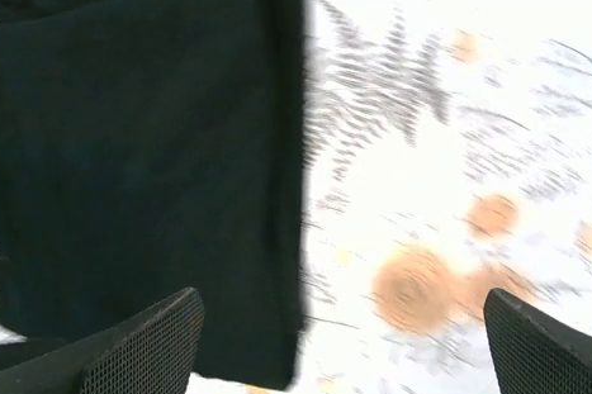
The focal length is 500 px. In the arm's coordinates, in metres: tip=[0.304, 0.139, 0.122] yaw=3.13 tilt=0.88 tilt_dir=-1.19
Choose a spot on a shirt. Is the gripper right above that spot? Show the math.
Shirt: pixel (145, 142)
Spot straight below the gripper: (438, 259)
Error right in the image ≈ -0.175 m
Error up in the image ≈ 0.064 m
Image right, in the arm's axes = (cos(yaw), sin(yaw)) = (cos(3.13), sin(3.13)) = (-1.000, 0.012)
Image up, in the arm's axes = (-sin(yaw), cos(yaw)) = (-0.012, -1.000)
Move = error right × image right + error up × image up = -0.175 × (-1.000, 0.012) + 0.064 × (-0.012, -1.000) = (0.174, -0.066) m
Goal = tip + move = (0.304, 0.139) + (0.174, -0.066) = (0.478, 0.073) m
Length of the move = √(0.174² + (-0.066)²) = 0.186 m
Lined up (within 0.02 m)? 0.186 ≥ 0.02, so no
